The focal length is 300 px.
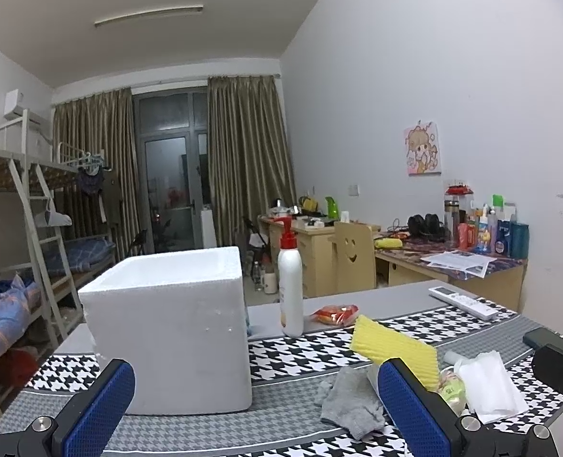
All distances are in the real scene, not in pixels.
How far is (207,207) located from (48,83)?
3121 mm

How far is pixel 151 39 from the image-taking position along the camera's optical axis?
282.6 centimetres

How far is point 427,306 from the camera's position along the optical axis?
22.07 inches

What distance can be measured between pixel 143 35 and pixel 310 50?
1.93m

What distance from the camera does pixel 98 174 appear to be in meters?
2.57

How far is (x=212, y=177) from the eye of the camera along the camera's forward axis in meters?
3.77

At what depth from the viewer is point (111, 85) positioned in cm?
331.2

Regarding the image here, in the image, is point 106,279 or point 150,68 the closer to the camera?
point 106,279

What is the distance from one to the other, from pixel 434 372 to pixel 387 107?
76.84 inches

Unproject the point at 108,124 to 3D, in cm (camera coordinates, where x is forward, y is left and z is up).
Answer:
(331.2, 224.7, 150.3)

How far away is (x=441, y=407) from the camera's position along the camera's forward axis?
0.07 m

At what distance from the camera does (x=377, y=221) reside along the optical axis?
2.15m

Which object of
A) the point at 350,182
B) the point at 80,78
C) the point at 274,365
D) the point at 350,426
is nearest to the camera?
the point at 350,426

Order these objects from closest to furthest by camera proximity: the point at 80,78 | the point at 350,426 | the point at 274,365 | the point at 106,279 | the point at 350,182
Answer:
the point at 350,426, the point at 106,279, the point at 274,365, the point at 350,182, the point at 80,78

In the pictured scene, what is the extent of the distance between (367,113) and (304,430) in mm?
2253

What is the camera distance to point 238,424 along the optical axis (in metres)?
0.26

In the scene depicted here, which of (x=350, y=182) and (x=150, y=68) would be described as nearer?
(x=350, y=182)

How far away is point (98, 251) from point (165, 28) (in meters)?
2.74

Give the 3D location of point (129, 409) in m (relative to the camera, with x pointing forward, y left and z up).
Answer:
(0.258, 0.173, -0.203)

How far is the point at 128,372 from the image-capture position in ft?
0.29

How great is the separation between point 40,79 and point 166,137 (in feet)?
7.15

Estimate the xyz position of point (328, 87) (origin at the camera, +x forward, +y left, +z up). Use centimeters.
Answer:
(265.1, -47.4, 140.0)

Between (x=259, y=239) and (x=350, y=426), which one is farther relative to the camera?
(x=259, y=239)
